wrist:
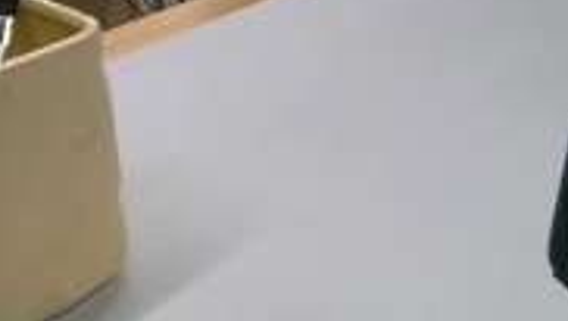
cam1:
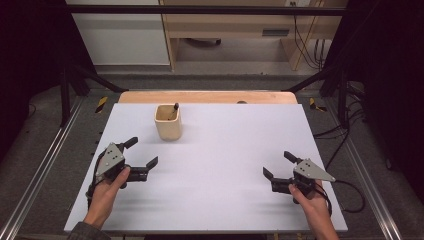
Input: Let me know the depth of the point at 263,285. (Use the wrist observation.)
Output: Maybe 27.9 centimetres.
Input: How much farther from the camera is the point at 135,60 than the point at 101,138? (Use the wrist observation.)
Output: It's 23.0 centimetres deeper.
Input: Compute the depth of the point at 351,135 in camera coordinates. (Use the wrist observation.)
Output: Looks like 38.0 centimetres.
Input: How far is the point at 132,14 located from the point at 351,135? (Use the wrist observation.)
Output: Looks like 156.5 centimetres.
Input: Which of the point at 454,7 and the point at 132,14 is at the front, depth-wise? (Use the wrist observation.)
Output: The closer one is the point at 454,7.
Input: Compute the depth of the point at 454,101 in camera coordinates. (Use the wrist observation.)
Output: Close to 41.6 centimetres.
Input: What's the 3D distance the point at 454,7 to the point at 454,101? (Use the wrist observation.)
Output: Straight line: 15.7 centimetres.
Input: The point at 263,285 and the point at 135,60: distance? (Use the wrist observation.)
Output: roughly 24.0 centimetres
